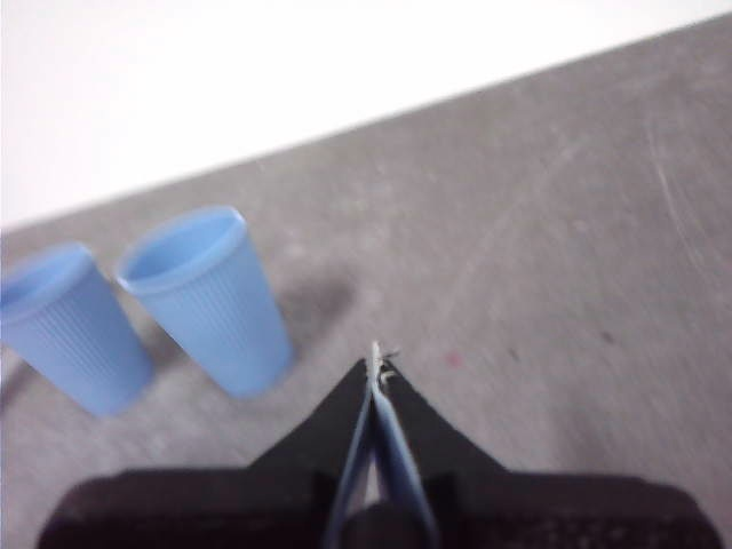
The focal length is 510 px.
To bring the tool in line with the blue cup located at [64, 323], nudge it left.
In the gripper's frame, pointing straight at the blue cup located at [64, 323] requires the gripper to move down.
